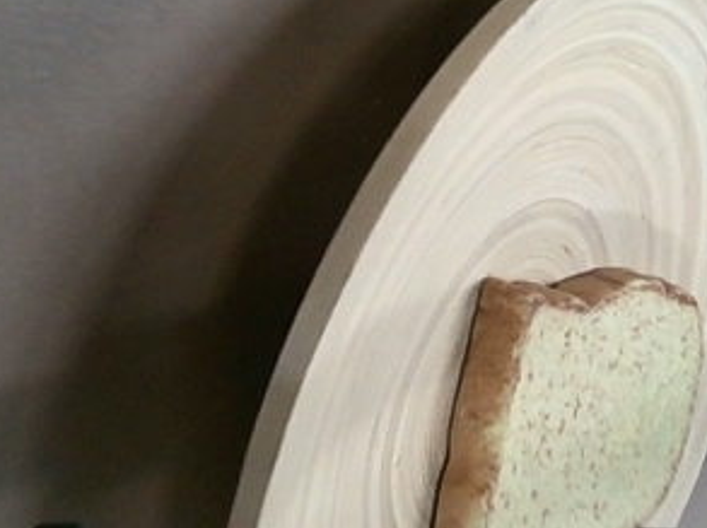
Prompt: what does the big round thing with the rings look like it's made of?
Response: pale wood or bamboo

Prompt: The plate at (x=606, y=97) closer than 20 in to the lens? Return a boolean.
Response: true

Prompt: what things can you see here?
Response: a bread slice, a round pale plate, a dark grey surface

Prompt: I need the actual distance from the toast at (x=580, y=425) to the plate at (x=606, y=97), not the on-screen one. (Unit: inches) A rough figure will do.
Response: around 4 in

Prompt: Compute the depth of the toast at (x=580, y=425) in camera coordinates. (Unit: inches) A rough figure will do.
Response: around 12 in

Prompt: Say which is nearer to the lens: pixel (x=102, y=524) or pixel (x=49, y=97).
Response: pixel (x=49, y=97)

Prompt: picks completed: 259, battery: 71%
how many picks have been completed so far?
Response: 259 picks have been completed so far.

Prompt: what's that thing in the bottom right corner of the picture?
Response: a slice of bread

